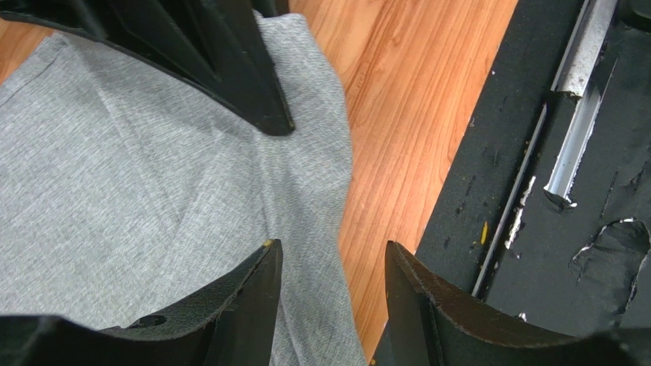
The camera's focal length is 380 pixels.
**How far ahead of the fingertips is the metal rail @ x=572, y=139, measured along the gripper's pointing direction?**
2.9 inches

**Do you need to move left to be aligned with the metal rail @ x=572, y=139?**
no

